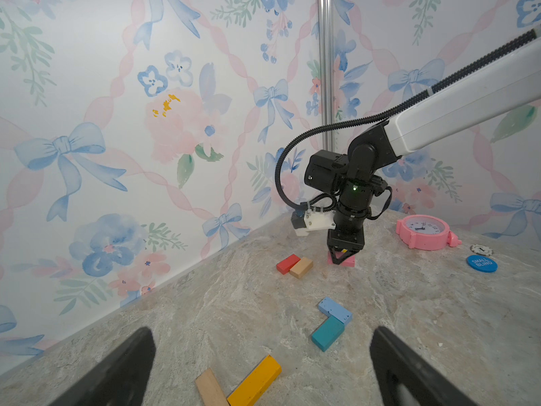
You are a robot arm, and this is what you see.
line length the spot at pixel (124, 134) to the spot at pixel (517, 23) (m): 0.857
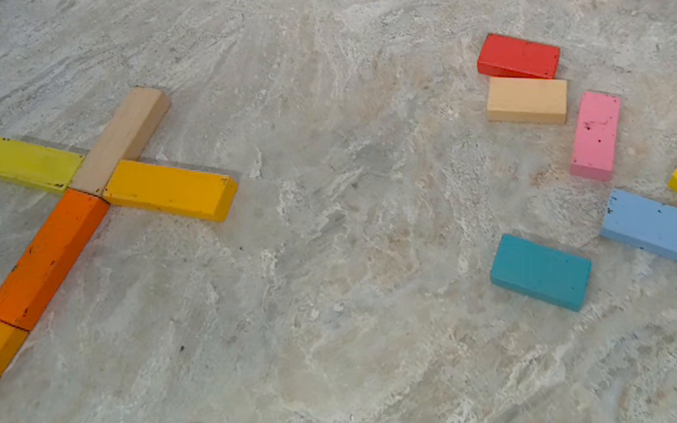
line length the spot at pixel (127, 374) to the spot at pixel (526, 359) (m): 0.252
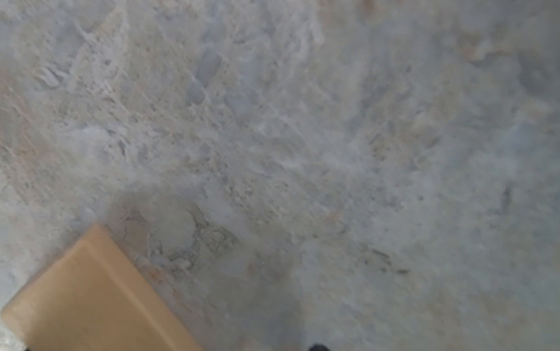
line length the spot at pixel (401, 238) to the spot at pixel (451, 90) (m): 0.040
